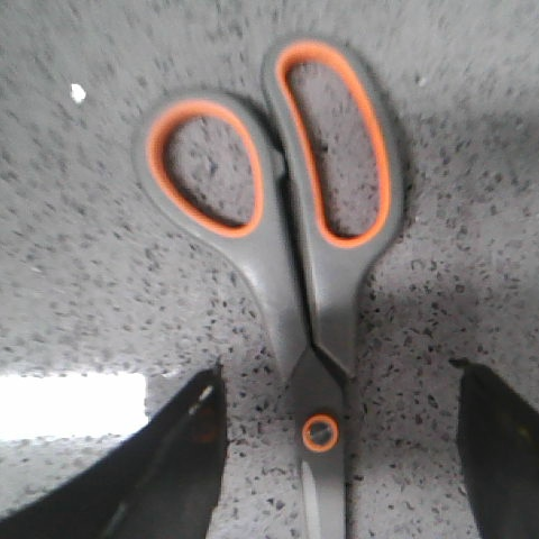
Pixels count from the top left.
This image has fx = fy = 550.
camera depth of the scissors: 17 centimetres
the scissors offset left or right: left: 1 centimetre
